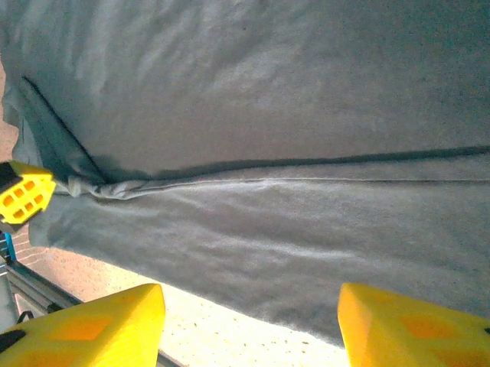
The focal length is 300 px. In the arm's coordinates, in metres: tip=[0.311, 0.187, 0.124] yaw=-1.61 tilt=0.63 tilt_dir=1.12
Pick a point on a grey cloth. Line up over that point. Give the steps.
Grey cloth: pixel (133, 99)
Going straight down, the gripper lands at: (353, 207)
Gap right in the picture ≈ -0.205 m
Gap up in the picture ≈ 0.075 m
Picture right, in the arm's axes = (cos(yaw), sin(yaw)) = (cos(-1.61), sin(-1.61)) = (-0.039, -0.999)
Picture up, in the arm's axes = (-sin(yaw), cos(yaw)) = (0.999, -0.039)
Move = gap right × picture right + gap up × picture up = -0.205 × (-0.039, -0.999) + 0.075 × (0.999, -0.039) = (0.083, 0.202) m
New position = tip + move = (0.311, 0.187) + (0.083, 0.202) = (0.394, 0.389) m
Length of the move = √(0.083² + 0.202²) = 0.218 m
Lined up before moving (within 0.02 m)? 0.218 ≥ 0.02, so no
